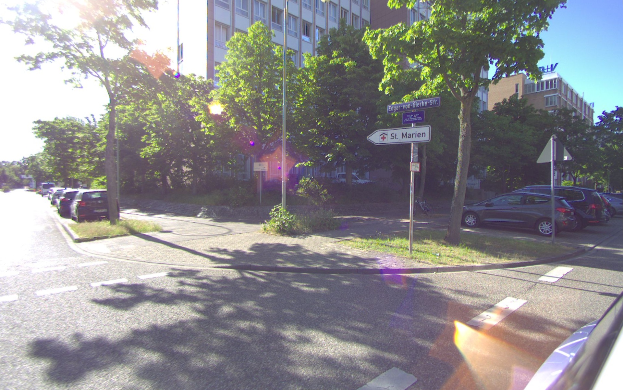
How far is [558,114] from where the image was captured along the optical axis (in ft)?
106

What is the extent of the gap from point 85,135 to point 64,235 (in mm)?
20991

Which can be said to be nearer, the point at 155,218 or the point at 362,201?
the point at 155,218

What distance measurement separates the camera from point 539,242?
27.9 feet

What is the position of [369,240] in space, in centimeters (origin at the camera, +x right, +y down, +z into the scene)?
(163, 126, 852)

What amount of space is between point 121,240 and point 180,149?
32.0ft

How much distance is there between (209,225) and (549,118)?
3275 cm

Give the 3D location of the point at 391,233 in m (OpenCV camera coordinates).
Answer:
(2.62, 1.26, 10.01)

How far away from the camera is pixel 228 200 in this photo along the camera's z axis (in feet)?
53.2

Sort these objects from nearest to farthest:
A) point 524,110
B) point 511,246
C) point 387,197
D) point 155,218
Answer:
1. point 511,246
2. point 155,218
3. point 387,197
4. point 524,110

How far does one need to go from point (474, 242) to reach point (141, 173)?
2944cm

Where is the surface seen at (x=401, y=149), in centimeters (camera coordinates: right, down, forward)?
(540, -232, 1846)

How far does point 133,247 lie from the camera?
8400 mm

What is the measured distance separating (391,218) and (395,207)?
576 cm

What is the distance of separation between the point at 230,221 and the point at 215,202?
10.8ft

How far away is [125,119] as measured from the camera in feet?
87.8

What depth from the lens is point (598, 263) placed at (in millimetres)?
6881

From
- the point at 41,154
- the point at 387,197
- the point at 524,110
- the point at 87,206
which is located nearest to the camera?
the point at 87,206

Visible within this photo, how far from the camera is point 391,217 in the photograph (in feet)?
50.1

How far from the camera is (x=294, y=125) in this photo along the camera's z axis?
17.2m

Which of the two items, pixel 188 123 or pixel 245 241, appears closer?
pixel 245 241

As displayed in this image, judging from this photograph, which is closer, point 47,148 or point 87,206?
point 87,206

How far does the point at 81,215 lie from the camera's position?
45.8 ft
